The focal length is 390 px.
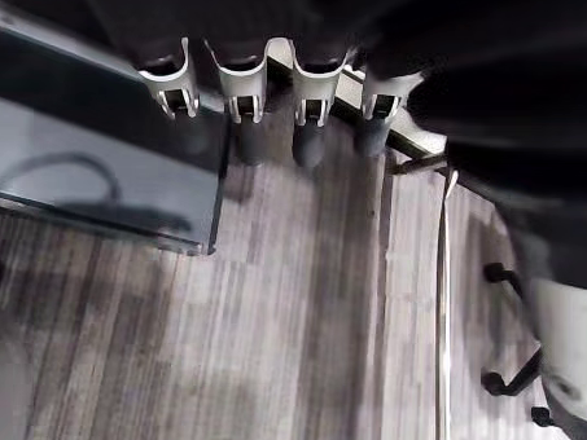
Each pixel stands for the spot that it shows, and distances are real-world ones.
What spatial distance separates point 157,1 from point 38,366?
59.7cm

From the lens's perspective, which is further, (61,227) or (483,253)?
(483,253)

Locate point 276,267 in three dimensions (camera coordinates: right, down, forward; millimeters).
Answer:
(-32, 94, 776)

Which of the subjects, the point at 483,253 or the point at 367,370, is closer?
the point at 367,370

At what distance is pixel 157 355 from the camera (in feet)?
2.010

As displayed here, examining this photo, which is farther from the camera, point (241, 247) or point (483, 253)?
point (483, 253)

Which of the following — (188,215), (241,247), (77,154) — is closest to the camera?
(77,154)

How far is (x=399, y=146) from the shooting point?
3.459 feet

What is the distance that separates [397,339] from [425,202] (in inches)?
15.52

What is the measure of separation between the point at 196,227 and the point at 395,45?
0.503m

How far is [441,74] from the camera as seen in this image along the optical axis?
0.073m

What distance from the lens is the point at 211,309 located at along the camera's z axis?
68.1cm

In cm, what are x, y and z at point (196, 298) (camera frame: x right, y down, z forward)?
(-16.5, 13.4, 66.7)

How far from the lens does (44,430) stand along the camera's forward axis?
513 millimetres

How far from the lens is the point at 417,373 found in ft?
3.133

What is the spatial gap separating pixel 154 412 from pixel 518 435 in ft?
3.640

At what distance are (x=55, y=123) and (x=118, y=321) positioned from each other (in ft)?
0.955

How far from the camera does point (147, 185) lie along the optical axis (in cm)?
51.9

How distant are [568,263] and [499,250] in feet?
4.517

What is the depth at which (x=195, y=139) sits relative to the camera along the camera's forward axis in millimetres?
147

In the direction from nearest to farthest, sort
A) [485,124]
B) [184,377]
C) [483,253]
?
[485,124]
[184,377]
[483,253]

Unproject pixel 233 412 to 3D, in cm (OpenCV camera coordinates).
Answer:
(-10.3, 33.7, 66.8)

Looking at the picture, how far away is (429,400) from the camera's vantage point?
96.3cm
